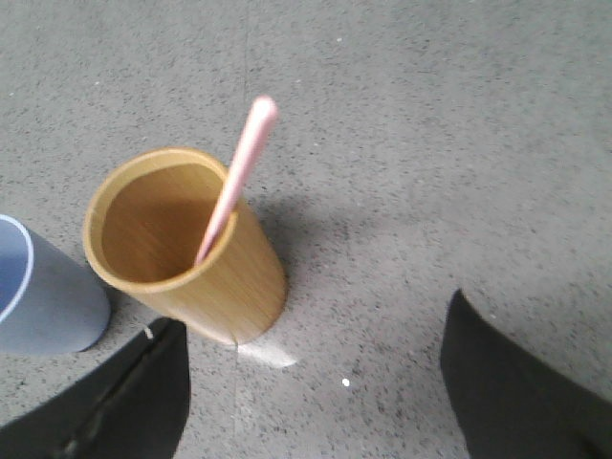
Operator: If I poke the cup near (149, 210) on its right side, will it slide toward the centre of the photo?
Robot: No.
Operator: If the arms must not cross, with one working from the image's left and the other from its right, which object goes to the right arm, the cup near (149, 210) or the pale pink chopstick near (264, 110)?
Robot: The pale pink chopstick.
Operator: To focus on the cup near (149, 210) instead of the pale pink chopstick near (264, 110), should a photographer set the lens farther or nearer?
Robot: Farther.
